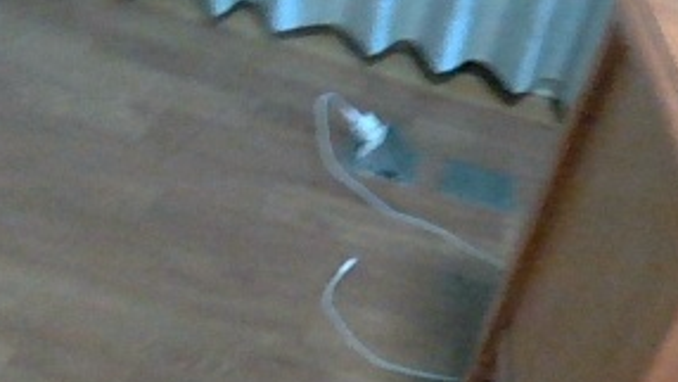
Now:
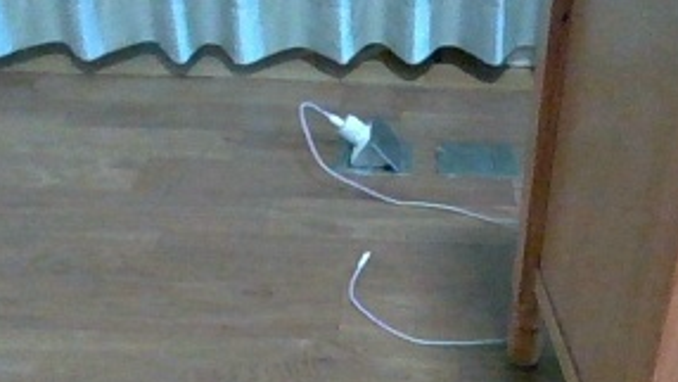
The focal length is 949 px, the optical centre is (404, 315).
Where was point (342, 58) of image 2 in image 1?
[373, 48]
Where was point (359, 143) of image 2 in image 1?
[368, 143]
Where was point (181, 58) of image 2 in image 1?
[217, 9]
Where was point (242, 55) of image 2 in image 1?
[278, 21]
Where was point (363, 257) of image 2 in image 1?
[347, 263]
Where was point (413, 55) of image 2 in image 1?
[441, 64]
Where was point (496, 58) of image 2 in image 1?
[520, 86]
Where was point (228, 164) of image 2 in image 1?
[240, 134]
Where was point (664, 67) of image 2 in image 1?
[655, 236]
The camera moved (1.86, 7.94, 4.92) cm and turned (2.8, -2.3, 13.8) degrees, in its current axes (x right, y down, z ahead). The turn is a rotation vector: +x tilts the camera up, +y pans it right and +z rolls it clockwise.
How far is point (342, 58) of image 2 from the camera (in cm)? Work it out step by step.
Match in image 1: (373, 48)
Lens distortion: small
Corrected for the turn = (373, 48) rotated by (-2.8, 2.3, -13.8) degrees = (354, 108)
Shift in y = 108 - 58 = 50 px
Pixels from centre = 108 - 315 = -207 px
Depth = (focal length * move down - pixels from centre * move ahead) / shift = (949 * 7.94 - (-207) * 4.92) / 50 = (7535.06 - (-1018.44)) / 50 = 8553.5 / 50 = 171.1 cm
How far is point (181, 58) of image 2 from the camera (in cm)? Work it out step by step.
Match in image 1: (217, 9)
Lens distortion: small
Corrected for the turn = (217, 9) rotated by (-2.8, 2.3, -13.8) degrees = (198, 109)
Shift in y = 109 - 58 = 51 px
Pixels from centre = 109 - 315 = -206 px
Depth = (focal length * move down - pixels from centre * move ahead) / shift = (949 * 7.94 - (-206) * 4.92) / 51 = (7535.06 - (-1013.52)) / 51 = 8548.58 / 51 = 167.6 cm
